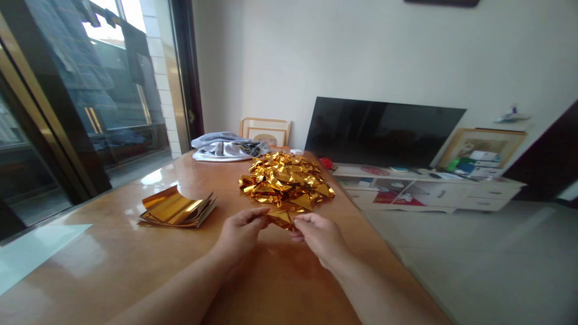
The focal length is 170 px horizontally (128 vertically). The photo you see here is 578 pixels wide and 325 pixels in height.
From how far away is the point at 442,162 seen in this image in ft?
6.340

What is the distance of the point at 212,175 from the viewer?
5.037ft

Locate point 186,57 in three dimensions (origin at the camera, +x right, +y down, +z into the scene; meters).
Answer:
(-0.696, -0.943, 1.077)

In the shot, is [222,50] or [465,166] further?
[465,166]

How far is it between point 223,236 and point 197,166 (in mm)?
1448

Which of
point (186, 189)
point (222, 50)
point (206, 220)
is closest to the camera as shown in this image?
point (206, 220)

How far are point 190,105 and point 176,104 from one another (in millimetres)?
101

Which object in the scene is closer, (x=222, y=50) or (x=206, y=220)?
(x=206, y=220)

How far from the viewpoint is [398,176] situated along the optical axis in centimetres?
165.5

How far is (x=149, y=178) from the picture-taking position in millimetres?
2425

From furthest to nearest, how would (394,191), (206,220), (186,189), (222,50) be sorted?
(394,191)
(186,189)
(222,50)
(206,220)

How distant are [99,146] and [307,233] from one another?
52.12 inches

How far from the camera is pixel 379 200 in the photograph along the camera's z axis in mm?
1702

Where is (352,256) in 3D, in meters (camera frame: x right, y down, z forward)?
(0.098, 0.196, 0.269)

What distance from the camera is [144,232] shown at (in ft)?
1.191

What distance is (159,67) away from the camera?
43.66 inches

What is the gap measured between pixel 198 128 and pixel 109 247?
1.336 m

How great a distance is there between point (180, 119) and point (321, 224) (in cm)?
148.9

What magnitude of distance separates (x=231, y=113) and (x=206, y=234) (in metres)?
1.515

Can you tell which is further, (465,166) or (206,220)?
(465,166)

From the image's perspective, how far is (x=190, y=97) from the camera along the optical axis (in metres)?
1.207

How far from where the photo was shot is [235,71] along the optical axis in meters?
1.468

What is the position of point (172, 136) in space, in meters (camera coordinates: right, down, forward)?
(-1.044, -0.313, 1.402)
